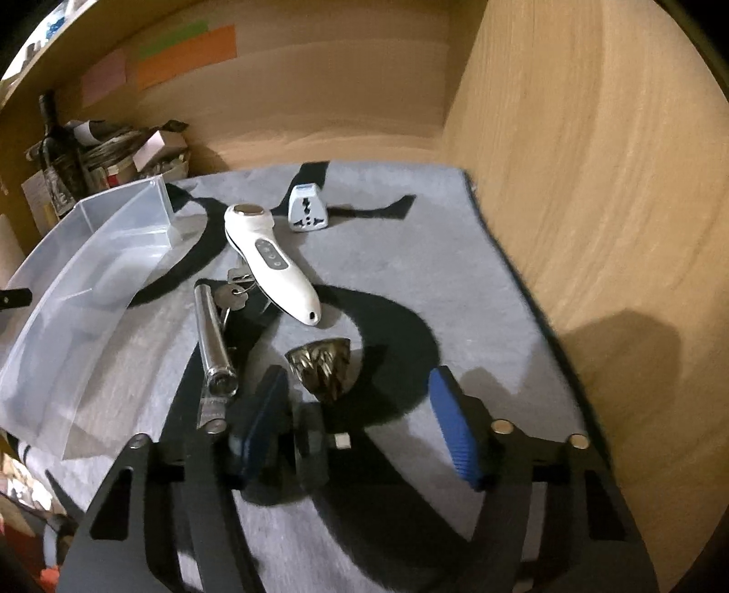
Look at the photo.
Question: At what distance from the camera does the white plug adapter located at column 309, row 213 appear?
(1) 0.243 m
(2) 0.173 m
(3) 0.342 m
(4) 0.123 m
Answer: 1

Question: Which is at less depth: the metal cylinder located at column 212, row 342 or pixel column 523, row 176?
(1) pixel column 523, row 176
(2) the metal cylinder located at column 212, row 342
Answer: 2

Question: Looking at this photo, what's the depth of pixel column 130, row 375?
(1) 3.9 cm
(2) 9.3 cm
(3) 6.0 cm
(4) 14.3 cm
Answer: 4

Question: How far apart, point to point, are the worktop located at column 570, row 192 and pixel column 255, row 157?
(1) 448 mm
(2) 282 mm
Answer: 1

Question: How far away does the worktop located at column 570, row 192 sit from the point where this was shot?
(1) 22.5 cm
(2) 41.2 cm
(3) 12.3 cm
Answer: 3

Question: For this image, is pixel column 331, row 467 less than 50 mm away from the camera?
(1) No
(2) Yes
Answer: 1

